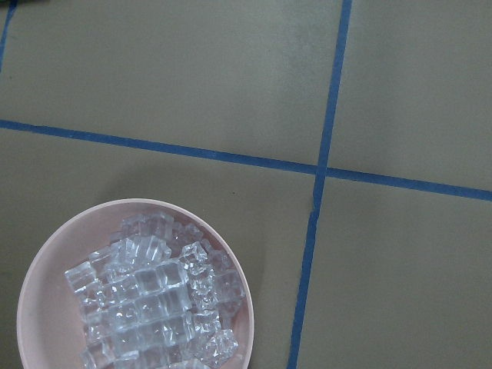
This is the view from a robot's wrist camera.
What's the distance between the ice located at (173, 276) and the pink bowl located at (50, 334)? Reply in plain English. Measured point to point, the ice located at (173, 276) and the pink bowl located at (50, 334) are 12.5 centimeters apart.
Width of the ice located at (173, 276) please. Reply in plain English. The ice located at (173, 276) has a width of 2.3 centimeters.
